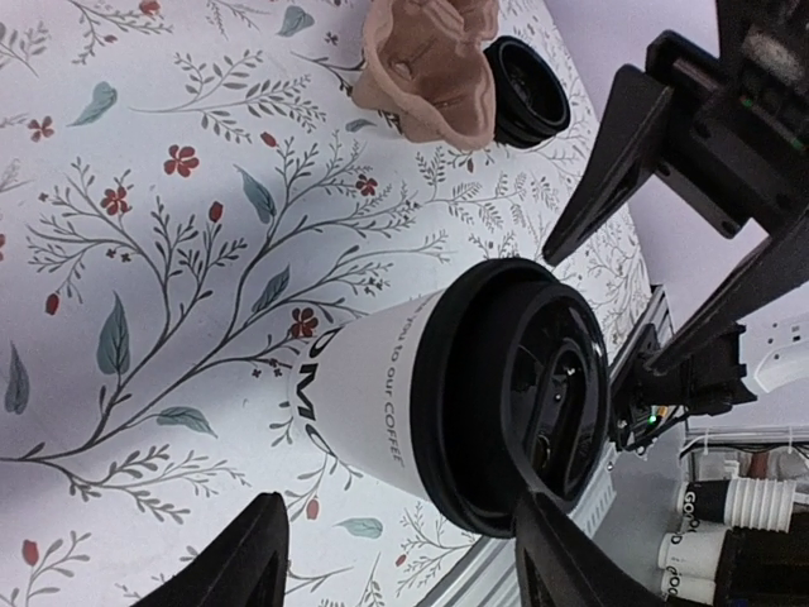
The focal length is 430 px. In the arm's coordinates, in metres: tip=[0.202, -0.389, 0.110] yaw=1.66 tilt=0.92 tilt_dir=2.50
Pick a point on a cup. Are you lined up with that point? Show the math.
Cup: at (464, 395)
Where the gripper would land if lowered straight down: (242, 450)
Error right in the picture ≈ 0.013 m
Error up in the picture ≈ 0.029 m
Picture right, in the arm's axes = (cos(yaw), sin(yaw)) = (cos(1.66), sin(1.66)) = (-0.089, 0.996)
Picture up, in the arm's axes = (-sin(yaw), cos(yaw)) = (-0.996, -0.089)
Move = error right × picture right + error up × picture up = 0.013 × (-0.089, 0.996) + 0.029 × (-0.996, -0.089) = (-0.030, 0.010) m
New position = tip + move = (0.202, -0.389) + (-0.030, 0.010) = (0.172, -0.379) m
Length of the move = √((-0.030)² + 0.010²) = 0.032 m
Lined up (within 0.02 m)? 0.032 ≥ 0.02, so no
